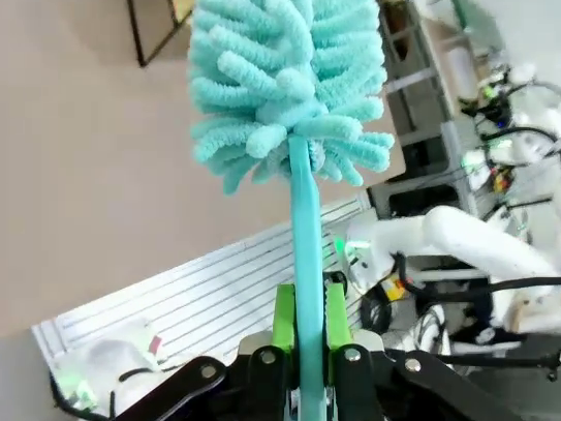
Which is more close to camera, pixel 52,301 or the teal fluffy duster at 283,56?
The teal fluffy duster at 283,56 is in front.
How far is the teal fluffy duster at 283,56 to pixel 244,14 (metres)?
I'd say 0.019 m.
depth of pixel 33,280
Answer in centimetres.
I'd estimate 47.6 cm.
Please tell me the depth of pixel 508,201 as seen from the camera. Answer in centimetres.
Depth: 222.9 cm.
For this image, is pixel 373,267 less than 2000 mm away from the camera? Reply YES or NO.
YES
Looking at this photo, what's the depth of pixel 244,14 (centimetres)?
Estimated at 11.1 cm.
